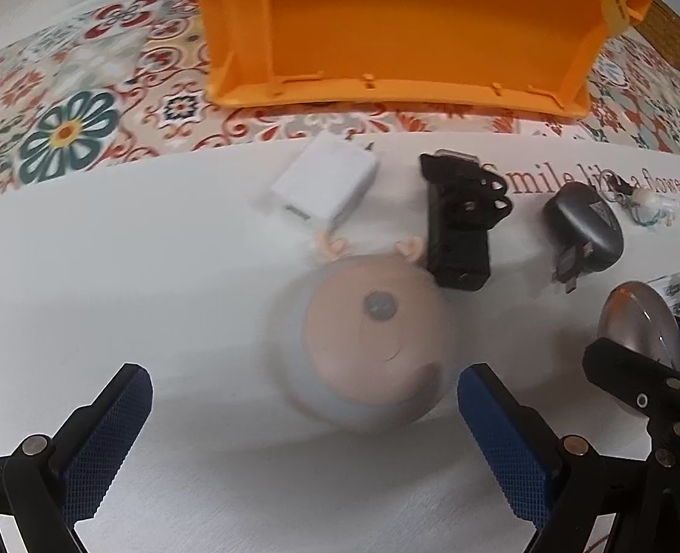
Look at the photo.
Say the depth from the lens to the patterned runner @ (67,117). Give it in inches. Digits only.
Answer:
8.1
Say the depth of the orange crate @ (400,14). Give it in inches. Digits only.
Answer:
6.7
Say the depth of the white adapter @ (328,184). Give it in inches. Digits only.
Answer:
6.7
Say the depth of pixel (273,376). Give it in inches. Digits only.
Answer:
6.0
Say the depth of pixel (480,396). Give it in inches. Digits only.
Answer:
3.9
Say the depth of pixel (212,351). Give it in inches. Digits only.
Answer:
6.1
